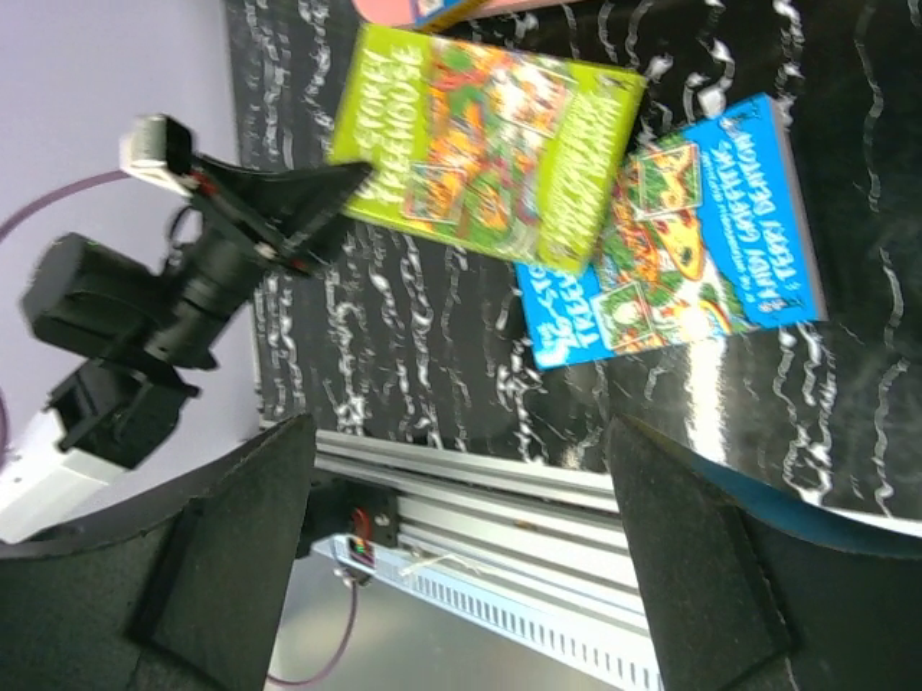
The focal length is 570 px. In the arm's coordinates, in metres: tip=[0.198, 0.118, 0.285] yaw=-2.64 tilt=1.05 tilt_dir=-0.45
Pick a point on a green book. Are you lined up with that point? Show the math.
Green book: at (494, 144)
Where the gripper would land, going straight down: (789, 353)
Offset right in the image: about -0.155 m
Offset up in the image: about 0.136 m
Image right, in the arm's axes = (cos(yaw), sin(yaw)) = (cos(-2.64), sin(-2.64)) = (-0.877, -0.481)
Image up, in the arm's axes = (-sin(yaw), cos(yaw)) = (0.481, -0.877)
Move = offset right * image right + offset up * image up = -0.155 * (-0.877, -0.481) + 0.136 * (0.481, -0.877) = (0.201, -0.045) m
Goal = tip + move = (0.198, 0.118) + (0.201, -0.045) = (0.399, 0.073) m
Length of the move = sqrt(0.201^2 + (-0.045)^2) = 0.206 m
Lined up (within 0.02 m)? 0.206 >= 0.02, so no
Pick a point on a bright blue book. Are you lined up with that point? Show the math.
Bright blue book: at (706, 248)
Where the gripper would land, going straight down: (789, 353)
Offset right in the image: about -0.040 m
Offset up in the image: about 0.064 m
Image right, in the arm's axes = (cos(yaw), sin(yaw)) = (cos(-2.64), sin(-2.64)) = (-0.877, -0.481)
Image up, in the arm's axes = (-sin(yaw), cos(yaw)) = (0.481, -0.877)
Move = offset right * image right + offset up * image up = -0.040 * (-0.877, -0.481) + 0.064 * (0.481, -0.877) = (0.066, -0.037) m
Goal = tip + move = (0.198, 0.118) + (0.066, -0.037) = (0.264, 0.081) m
Length of the move = sqrt(0.066^2 + (-0.037)^2) = 0.076 m
Lined up (within 0.02 m)? 0.076 >= 0.02, so no
